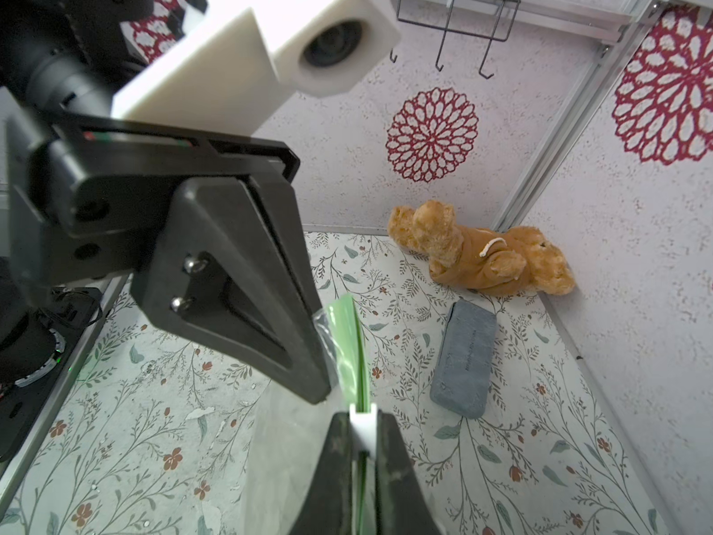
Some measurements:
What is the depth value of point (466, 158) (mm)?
~584 mm
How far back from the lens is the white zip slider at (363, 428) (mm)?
~88 mm
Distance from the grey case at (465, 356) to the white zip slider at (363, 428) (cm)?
~37.7 cm
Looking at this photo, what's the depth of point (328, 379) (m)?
~0.109 m
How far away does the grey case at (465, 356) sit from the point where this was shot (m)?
~0.424 m
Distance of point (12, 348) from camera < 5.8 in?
no
